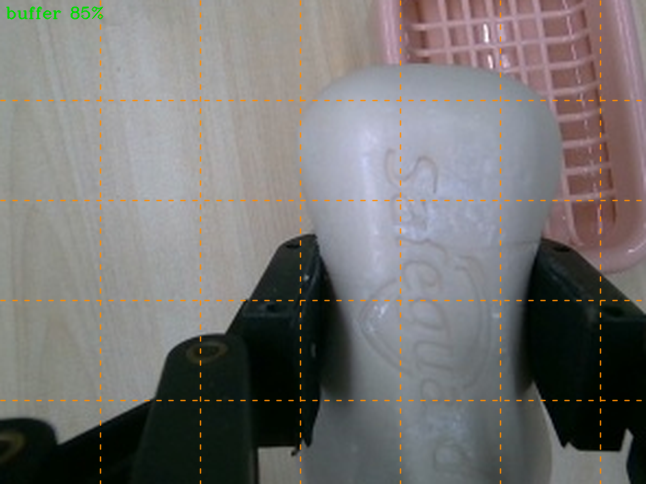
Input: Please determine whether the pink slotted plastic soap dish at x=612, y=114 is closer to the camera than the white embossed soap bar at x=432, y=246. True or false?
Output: False.
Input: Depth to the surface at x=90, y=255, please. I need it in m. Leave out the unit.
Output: 0.189
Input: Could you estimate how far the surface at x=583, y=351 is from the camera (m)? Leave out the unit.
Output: 0.063
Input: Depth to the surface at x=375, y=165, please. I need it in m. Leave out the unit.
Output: 0.071
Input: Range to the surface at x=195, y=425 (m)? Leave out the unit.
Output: 0.054
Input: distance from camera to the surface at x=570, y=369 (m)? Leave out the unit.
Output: 0.066
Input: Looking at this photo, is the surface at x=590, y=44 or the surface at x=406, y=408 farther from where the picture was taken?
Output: surface at x=590, y=44
